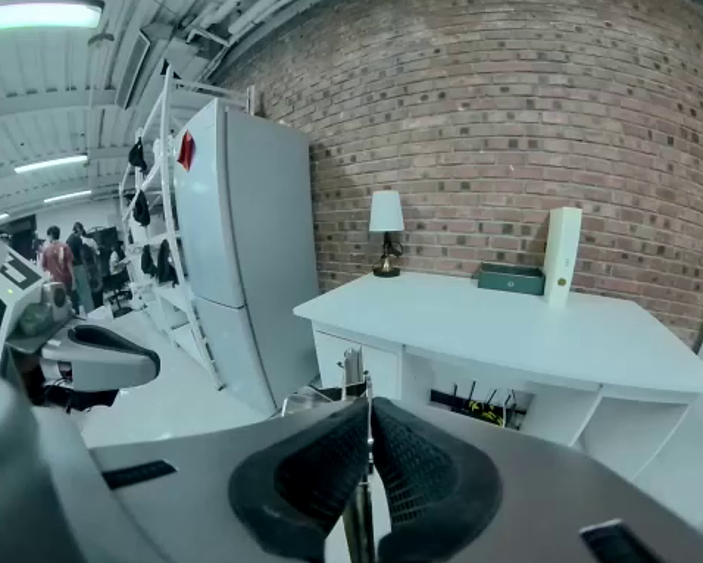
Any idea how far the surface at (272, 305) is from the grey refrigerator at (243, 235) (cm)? ~35.8 cm
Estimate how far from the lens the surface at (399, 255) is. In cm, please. ~103.0 cm
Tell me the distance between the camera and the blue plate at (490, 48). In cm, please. can't see any blue plate
